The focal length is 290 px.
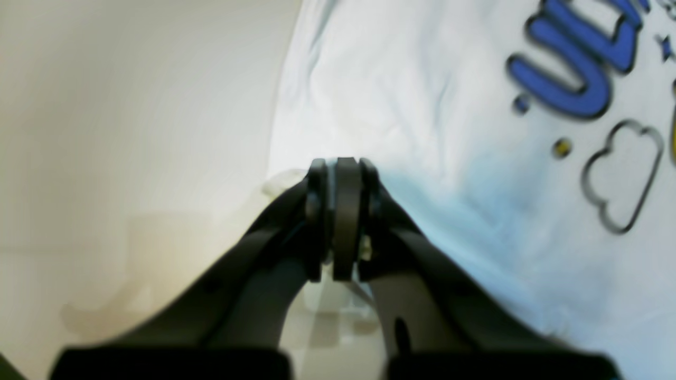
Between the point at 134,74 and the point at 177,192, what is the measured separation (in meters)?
0.09

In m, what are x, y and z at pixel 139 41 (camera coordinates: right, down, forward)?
(-0.138, -0.102, 0.192)

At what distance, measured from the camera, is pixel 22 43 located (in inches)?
7.56

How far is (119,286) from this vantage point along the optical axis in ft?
0.58

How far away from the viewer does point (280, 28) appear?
195mm

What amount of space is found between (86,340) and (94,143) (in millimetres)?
124

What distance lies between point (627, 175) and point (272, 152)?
22.6 cm

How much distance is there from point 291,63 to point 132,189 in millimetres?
132

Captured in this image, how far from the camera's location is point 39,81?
0.624 ft

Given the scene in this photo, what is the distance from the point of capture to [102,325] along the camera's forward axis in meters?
0.17

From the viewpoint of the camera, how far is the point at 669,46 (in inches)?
7.55

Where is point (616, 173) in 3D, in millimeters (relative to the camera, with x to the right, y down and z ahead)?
(172, -12, 179)

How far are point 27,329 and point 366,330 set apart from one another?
21.1 cm

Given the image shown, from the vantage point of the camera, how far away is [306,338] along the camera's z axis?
0.569 ft

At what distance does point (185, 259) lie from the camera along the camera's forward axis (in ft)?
0.59

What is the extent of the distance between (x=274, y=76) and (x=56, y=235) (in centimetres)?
17.4

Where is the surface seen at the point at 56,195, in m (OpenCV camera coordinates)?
(-0.186, 0.001, 0.183)

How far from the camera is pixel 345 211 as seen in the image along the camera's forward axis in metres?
0.09
